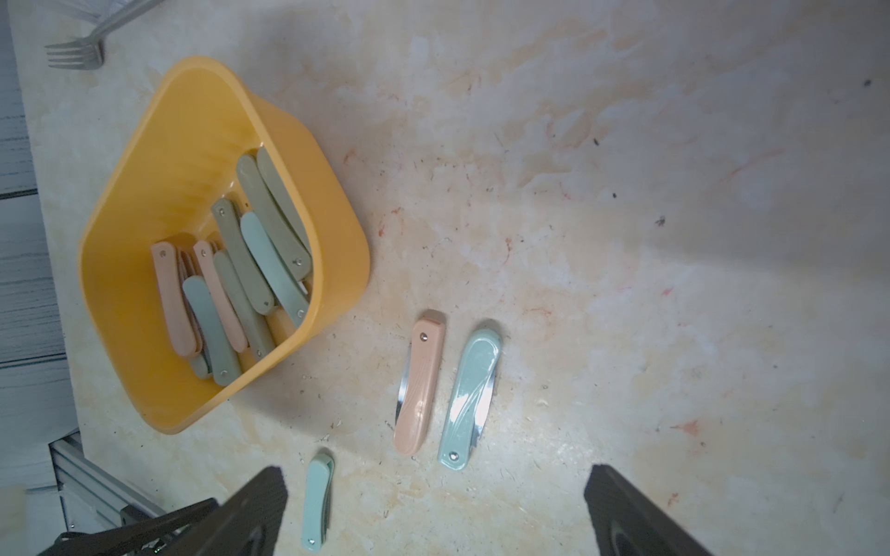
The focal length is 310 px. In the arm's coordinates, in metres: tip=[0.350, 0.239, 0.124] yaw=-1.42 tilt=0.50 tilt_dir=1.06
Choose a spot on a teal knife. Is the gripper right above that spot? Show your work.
Teal knife: pixel (474, 383)
Going straight down, the gripper lands at: (511, 352)
Offset right in the image ≈ -0.021 m
Offset up in the image ≈ -0.020 m
Image right, in the arm's axes = (cos(yaw), sin(yaw)) = (cos(-1.42), sin(-1.42)) = (0.150, -0.989)
Image up, in the arm's axes = (-sin(yaw), cos(yaw)) = (0.989, 0.150)
Move = offset right · image right + offset up · image up = -0.021 · (0.150, -0.989) + (-0.020) · (0.989, 0.150) = (-0.023, 0.018) m
Target = tip + move = (0.350, 0.239) + (-0.023, 0.018) = (0.327, 0.257) m
Distance to move = √((-0.023)² + 0.018²) = 0.029 m
Lined up (within 0.02 m)? 0.029 ≥ 0.02, so no
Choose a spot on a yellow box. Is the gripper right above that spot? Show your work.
Yellow box: pixel (205, 122)
Going straight down, the gripper lands at: (511, 352)
Offset right in the image ≈ -0.193 m
Offset up in the image ≈ 0.135 m
Image right, in the arm's axes = (cos(yaw), sin(yaw)) = (cos(-1.42), sin(-1.42)) = (0.150, -0.989)
Image up, in the arm's axes = (-sin(yaw), cos(yaw)) = (0.989, 0.150)
Move = offset right · image right + offset up · image up = -0.193 · (0.150, -0.989) + 0.135 · (0.989, 0.150) = (0.105, 0.211) m
Target = tip + move = (0.350, 0.239) + (0.105, 0.211) = (0.455, 0.450) m
Distance to move = √(0.105² + 0.211²) = 0.236 m
Lined up (within 0.02 m)? 0.236 ≥ 0.02, so no
